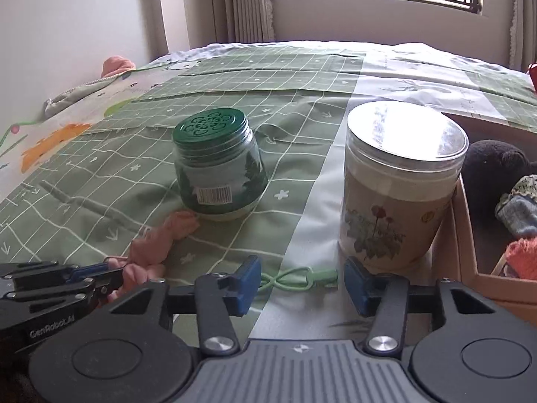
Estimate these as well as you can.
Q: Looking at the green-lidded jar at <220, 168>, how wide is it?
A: 7.5 centimetres
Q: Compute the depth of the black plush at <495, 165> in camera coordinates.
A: 17.6 centimetres
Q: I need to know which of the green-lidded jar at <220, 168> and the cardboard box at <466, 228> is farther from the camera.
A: the green-lidded jar
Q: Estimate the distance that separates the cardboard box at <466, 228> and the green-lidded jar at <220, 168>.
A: 17.7 centimetres
